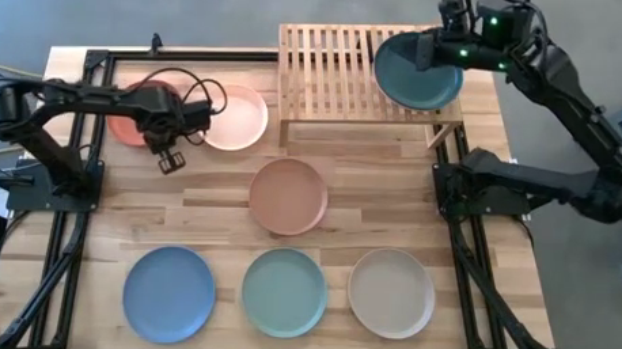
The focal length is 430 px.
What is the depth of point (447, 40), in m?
0.71
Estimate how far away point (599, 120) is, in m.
0.63
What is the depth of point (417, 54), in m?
0.68
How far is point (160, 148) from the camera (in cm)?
97.8
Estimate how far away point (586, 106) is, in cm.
63.5
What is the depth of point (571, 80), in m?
0.63
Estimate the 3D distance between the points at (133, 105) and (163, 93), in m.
0.07
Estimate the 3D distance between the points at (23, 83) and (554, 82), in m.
0.82
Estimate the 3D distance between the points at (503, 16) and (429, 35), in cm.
10.1
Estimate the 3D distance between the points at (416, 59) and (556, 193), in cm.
36.9
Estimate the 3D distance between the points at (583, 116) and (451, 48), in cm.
21.0
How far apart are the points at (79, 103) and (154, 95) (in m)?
0.14
